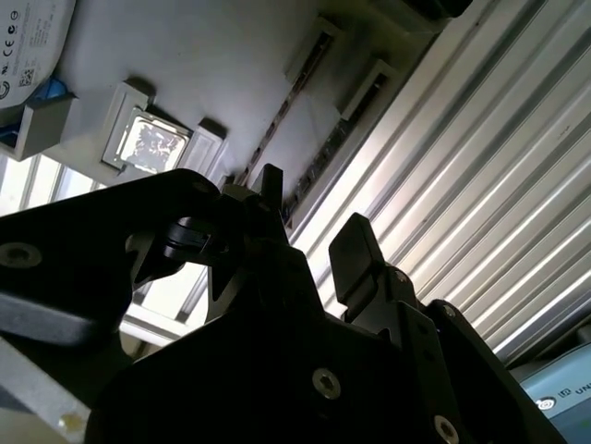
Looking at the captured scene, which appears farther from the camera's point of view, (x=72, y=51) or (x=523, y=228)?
(x=523, y=228)

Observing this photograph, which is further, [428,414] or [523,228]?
[523,228]

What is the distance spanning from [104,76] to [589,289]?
386 mm

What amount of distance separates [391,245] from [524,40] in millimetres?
151

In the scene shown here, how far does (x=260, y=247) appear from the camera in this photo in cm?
9.8

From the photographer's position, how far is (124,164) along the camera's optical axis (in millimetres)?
226

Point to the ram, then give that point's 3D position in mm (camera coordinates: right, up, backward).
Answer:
[277,120], at (-10, 60, -220)

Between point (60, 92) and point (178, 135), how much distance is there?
70mm

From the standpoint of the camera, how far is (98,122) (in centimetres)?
22.2

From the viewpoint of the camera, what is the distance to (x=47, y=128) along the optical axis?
204 millimetres

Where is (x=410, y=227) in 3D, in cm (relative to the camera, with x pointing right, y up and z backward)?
(8.4, -0.4, -26.6)

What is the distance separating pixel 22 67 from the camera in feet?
0.576

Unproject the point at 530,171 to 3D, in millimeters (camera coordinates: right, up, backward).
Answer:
(160, 34, -245)

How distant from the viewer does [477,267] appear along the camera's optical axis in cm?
28.4

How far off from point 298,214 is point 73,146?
0.494 feet

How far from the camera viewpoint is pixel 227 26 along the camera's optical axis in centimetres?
19.7

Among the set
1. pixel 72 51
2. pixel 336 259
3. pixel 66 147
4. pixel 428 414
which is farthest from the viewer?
pixel 66 147

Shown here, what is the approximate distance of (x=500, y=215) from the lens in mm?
262
